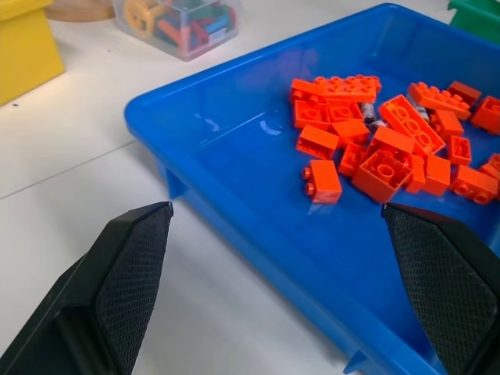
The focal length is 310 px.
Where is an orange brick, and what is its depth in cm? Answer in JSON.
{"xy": [438, 167], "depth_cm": 24.3}
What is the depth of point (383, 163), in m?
0.240
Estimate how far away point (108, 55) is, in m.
0.340
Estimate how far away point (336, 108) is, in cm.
29.2
